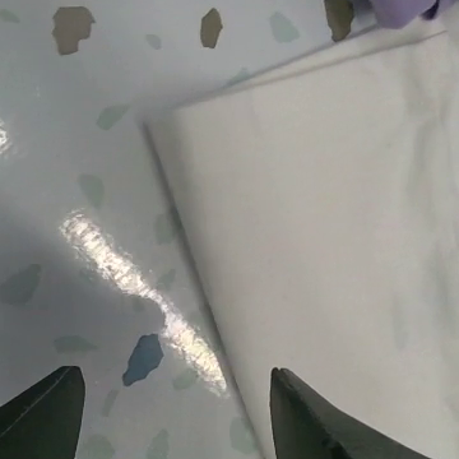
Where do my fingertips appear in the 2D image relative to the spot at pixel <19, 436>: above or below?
above
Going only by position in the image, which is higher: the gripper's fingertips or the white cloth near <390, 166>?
the white cloth near <390, 166>
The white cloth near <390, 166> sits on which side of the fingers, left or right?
right
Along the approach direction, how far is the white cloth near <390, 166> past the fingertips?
11.1 centimeters
